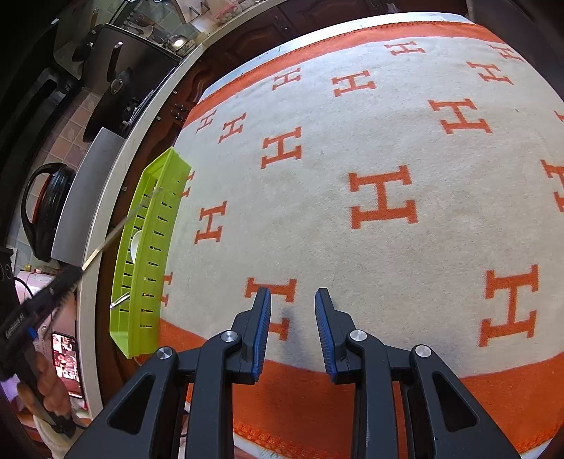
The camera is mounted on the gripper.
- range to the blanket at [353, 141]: 16 centimetres.
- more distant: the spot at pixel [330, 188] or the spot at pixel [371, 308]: The spot at pixel [330, 188].
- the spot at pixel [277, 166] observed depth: 20 centimetres.
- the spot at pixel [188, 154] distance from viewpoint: 32 centimetres.
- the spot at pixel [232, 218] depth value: 21 centimetres.
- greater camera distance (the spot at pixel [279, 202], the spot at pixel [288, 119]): The spot at pixel [288, 119].
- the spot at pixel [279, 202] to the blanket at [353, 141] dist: 8 centimetres.
